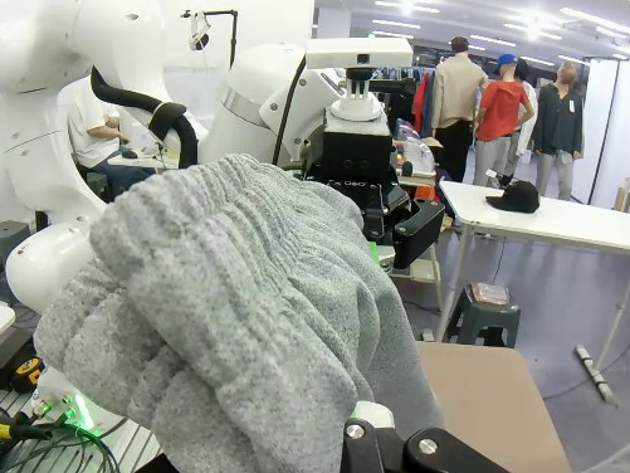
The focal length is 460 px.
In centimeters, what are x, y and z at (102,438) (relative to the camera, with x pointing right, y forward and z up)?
(-38.8, 71.0, -36.2)

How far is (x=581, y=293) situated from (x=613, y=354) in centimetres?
80.3

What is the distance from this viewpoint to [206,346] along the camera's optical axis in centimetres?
7.6

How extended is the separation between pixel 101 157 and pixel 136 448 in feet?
7.512

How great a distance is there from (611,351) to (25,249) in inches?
112.80

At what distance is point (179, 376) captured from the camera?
81 millimetres

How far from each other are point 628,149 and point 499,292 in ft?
12.611

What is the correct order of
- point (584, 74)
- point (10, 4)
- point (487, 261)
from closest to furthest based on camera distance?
point (10, 4) < point (487, 261) < point (584, 74)

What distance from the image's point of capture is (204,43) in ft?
7.679

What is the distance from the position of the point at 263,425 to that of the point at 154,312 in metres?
0.027

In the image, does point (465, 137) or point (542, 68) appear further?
point (542, 68)

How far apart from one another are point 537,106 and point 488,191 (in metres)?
2.411

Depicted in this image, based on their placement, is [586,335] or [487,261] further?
[487,261]

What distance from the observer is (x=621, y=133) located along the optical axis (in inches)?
177.90

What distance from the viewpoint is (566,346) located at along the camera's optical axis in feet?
7.694

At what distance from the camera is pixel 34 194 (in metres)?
0.684

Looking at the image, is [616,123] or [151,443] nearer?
[151,443]

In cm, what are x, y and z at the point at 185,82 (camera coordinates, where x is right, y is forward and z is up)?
(-88.9, 292.8, 105.7)

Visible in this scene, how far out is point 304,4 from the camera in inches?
143.86

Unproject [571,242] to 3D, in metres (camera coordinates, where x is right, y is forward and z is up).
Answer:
(1.017, 1.617, -0.017)

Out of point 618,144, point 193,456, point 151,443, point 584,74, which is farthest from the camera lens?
point 584,74

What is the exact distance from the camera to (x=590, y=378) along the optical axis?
6.750ft

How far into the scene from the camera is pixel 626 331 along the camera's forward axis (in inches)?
98.03
